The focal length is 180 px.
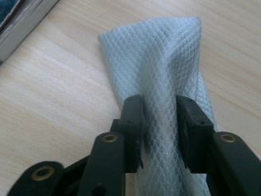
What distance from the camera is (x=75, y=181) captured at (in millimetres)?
64

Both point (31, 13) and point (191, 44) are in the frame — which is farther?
point (31, 13)

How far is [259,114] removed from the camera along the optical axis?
0.131 metres

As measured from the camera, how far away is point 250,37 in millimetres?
149

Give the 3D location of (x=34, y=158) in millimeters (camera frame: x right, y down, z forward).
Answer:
(-55, 35, 105)

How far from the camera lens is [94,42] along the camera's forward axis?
12.9 centimetres

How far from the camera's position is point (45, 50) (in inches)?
4.84

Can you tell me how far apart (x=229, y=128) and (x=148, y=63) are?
82 millimetres

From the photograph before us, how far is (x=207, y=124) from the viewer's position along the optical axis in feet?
0.228

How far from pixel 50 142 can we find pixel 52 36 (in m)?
0.072

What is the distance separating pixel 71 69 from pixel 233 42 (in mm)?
132

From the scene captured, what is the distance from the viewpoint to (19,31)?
0.382ft

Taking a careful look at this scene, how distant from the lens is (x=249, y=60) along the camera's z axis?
5.59 inches

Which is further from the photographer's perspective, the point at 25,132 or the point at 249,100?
the point at 249,100

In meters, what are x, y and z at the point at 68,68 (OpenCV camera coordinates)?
(-0.042, -0.020, 0.122)

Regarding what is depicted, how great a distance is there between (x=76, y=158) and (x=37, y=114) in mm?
36

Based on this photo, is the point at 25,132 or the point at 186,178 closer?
the point at 186,178

